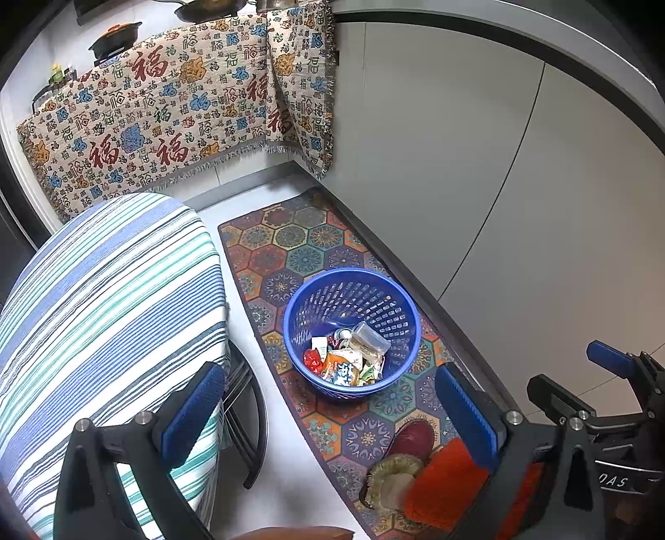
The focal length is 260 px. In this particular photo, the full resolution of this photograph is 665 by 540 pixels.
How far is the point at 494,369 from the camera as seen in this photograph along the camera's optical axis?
484 millimetres

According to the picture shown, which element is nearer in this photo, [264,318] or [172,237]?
[172,237]

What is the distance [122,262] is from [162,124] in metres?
0.660

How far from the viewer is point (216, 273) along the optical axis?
26.8cm

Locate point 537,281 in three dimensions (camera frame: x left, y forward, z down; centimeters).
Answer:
(-34.8, 32.1, -0.8)

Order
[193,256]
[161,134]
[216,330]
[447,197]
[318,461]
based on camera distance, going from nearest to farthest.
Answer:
[216,330], [193,256], [447,197], [318,461], [161,134]

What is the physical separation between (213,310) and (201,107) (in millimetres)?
810

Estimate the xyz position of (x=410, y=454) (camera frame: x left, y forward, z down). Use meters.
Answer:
(-0.190, 0.481, 0.397)

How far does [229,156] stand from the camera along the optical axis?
85.0 centimetres

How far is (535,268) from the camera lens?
31.8cm

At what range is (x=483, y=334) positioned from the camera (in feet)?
1.602

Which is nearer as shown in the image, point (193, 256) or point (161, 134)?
point (193, 256)

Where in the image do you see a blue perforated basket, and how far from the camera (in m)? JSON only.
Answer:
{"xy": [291, 316], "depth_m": 0.514}

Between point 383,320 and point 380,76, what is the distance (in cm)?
57.7

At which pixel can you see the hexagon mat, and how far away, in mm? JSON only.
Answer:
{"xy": [316, 249], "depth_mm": 880}

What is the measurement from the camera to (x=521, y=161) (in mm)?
265

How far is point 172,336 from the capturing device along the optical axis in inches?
8.56

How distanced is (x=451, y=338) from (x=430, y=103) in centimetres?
57.5

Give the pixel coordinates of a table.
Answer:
[104,316]

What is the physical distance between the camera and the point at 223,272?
0.823 metres
